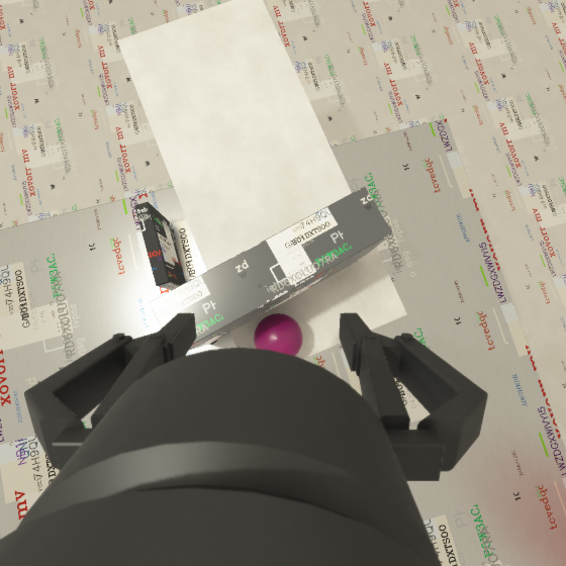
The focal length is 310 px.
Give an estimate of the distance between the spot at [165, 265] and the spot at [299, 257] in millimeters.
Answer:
152 millimeters.
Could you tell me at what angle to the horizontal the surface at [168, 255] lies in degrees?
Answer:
90°.
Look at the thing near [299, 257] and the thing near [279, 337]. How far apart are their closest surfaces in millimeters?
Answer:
6 millimeters.
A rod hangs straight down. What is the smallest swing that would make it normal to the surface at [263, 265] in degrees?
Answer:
0°.
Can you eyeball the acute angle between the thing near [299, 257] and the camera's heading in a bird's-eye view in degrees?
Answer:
57°.
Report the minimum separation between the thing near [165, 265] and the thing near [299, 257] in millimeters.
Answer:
24 millimeters.
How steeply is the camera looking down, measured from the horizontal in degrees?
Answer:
83°.
